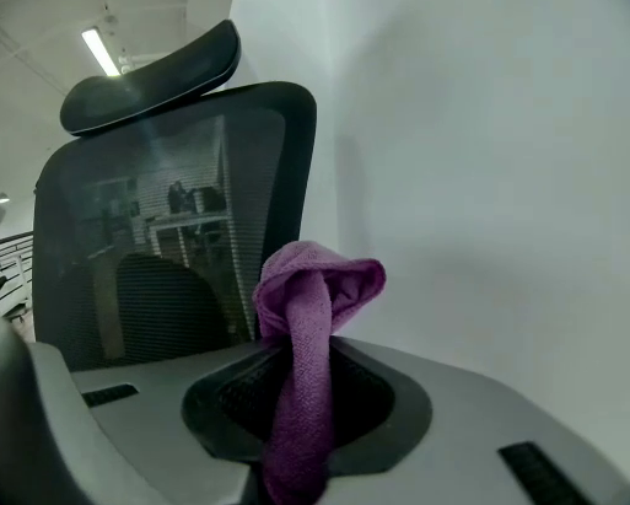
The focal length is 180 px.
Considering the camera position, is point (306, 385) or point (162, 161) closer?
point (306, 385)

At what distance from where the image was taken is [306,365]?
8.4 cm

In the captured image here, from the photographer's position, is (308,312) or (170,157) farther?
(170,157)

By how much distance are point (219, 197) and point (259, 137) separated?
9.2 centimetres

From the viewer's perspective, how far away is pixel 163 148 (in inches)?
7.51

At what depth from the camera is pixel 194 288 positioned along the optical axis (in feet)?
0.549

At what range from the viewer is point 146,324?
0.501 ft

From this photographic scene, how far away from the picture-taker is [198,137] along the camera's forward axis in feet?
0.648

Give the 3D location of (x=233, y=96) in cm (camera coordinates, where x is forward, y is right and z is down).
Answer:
(19.8, -11.1, -21.6)

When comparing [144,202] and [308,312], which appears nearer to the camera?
[308,312]

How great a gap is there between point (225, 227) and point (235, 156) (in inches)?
3.55

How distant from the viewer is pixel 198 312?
164 mm

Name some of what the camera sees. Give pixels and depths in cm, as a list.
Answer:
- purple cloth (303, 344): 8.7 cm

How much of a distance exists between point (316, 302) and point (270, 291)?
0.025 m

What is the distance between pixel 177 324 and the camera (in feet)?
0.520

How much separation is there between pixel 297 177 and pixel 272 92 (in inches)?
5.39

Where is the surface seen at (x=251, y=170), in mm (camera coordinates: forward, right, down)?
(197, -73, -95)

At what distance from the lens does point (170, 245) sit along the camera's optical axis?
0.172 metres
